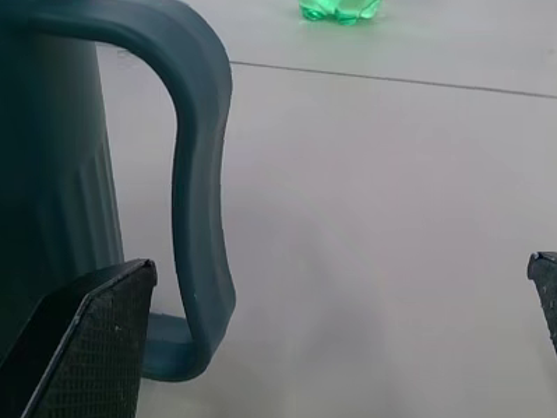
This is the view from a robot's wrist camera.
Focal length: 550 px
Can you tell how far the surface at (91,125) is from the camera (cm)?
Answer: 10.2 cm
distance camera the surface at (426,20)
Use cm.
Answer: 41.3 cm
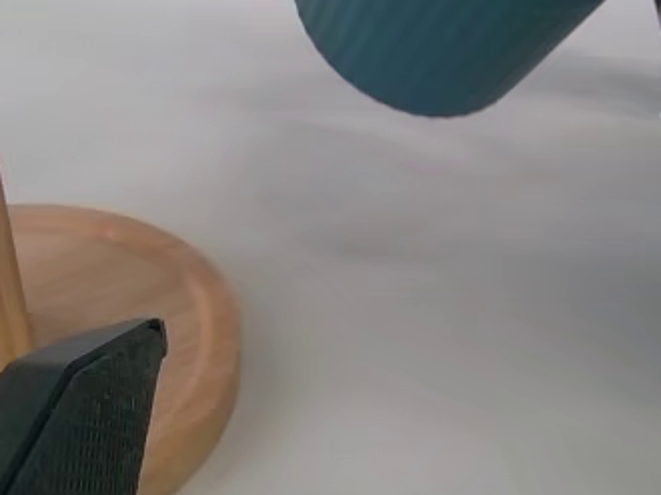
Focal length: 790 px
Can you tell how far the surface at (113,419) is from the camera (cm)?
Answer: 8.6 cm
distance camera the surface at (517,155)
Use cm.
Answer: 35.4 cm
